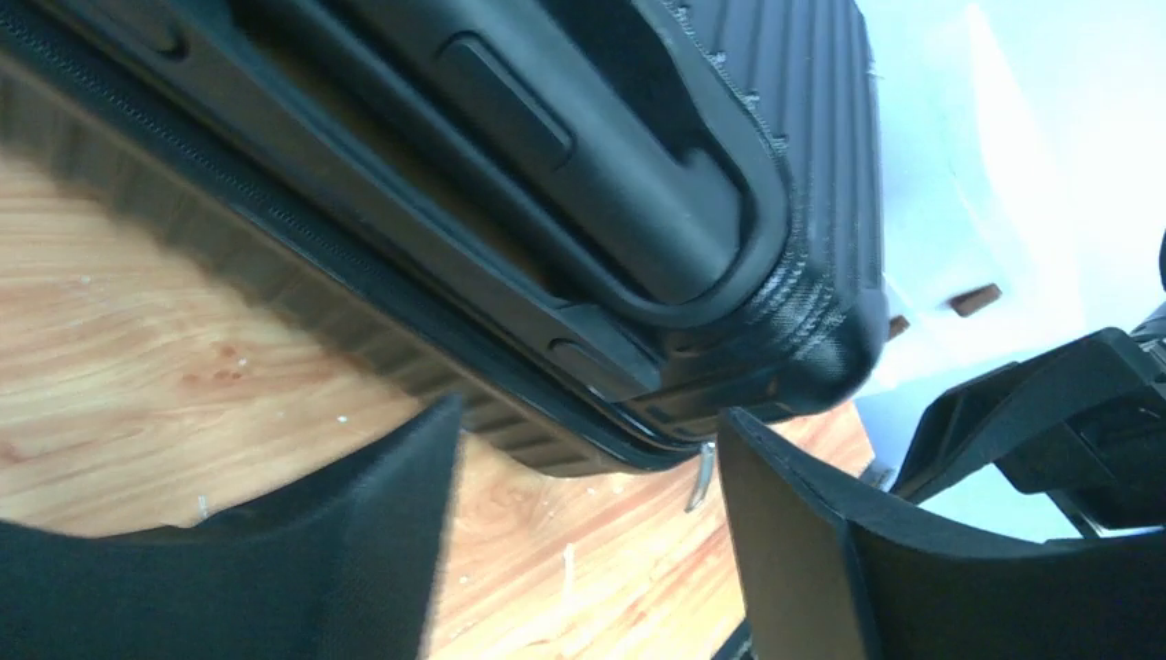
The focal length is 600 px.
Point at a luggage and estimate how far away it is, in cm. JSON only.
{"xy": [536, 191], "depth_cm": 17.3}
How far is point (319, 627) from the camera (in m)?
0.065
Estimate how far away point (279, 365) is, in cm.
27.3
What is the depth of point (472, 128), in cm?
15.8
